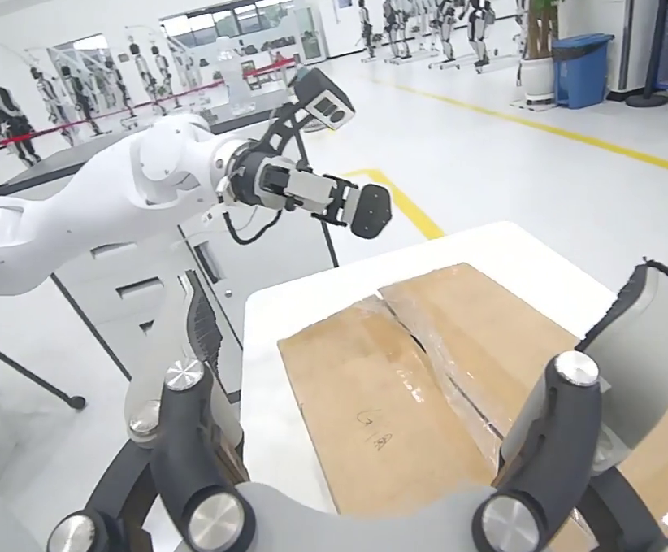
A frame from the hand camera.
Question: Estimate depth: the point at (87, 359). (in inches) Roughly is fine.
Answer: Estimated at 69 inches.

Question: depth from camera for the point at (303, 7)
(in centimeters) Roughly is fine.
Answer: 474 centimeters or so.

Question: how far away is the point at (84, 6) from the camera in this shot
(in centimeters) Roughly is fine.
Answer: About 427 centimeters.

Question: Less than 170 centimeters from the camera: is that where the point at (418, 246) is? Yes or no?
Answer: Yes

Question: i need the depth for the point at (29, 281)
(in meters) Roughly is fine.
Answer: Approximately 0.53 meters.

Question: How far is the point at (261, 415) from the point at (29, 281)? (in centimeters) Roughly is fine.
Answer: Best guess: 34 centimeters.

